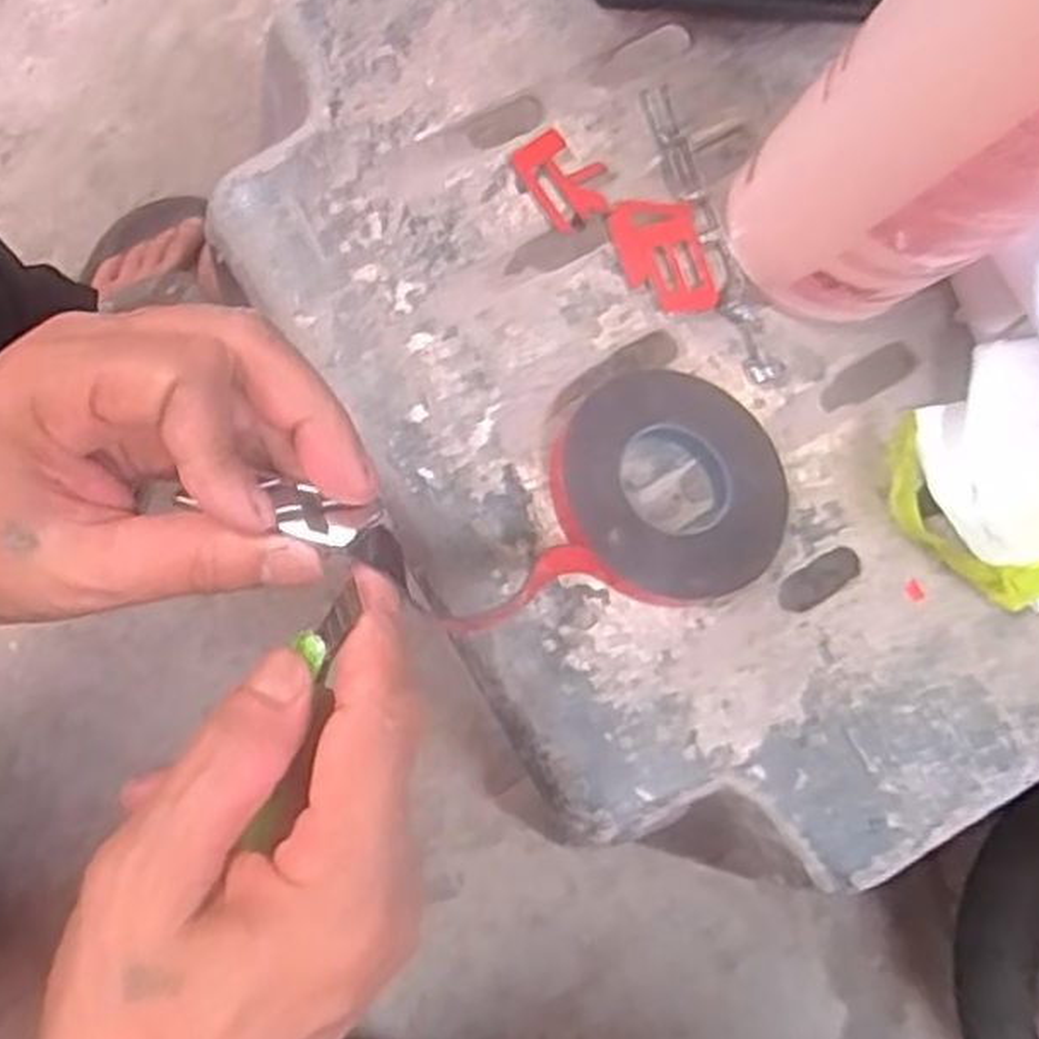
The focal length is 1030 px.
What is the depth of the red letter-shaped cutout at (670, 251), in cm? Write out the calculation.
Edge pixels: (642, 200), (685, 314)
True size ~ 4.8 cm
Size in the image = sqrt((685 - 642)**2 + (314 - 200)**2) = 122 px
Depth = focal length * true size / size in the image = 1030 * 4.8 / 122 = 40.5 cm
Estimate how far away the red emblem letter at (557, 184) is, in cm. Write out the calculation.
Edge pixels: (534, 134), (602, 218)
True size ~ 4.1 cm
Size in the image = sqrt((602 - 534)**2 + (218 - 134)**2) = 108 px
Depth = focal length * true size / size in the image = 1030 * 4.1 / 108 = 39.1 cm
